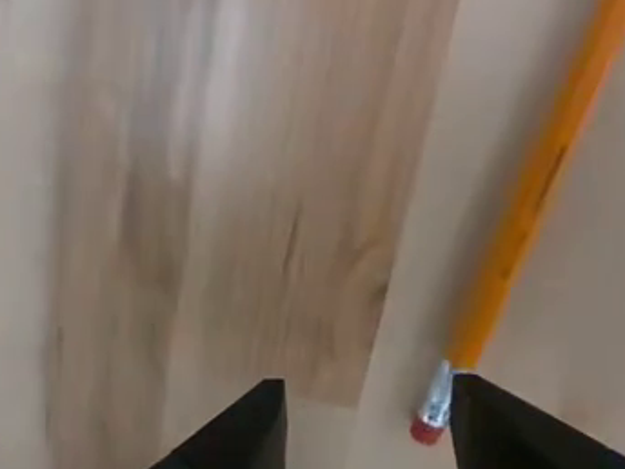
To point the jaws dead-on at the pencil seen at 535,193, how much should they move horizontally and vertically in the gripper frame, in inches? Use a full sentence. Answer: The sideways and vertical offset from the gripper's axis to the pencil seen at 535,193 is 1.4 in right and 1.4 in up.
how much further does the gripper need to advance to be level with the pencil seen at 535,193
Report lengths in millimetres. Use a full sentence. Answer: The approach-axis offset between the TCP and the pencil seen at 535,193 is 22 mm.
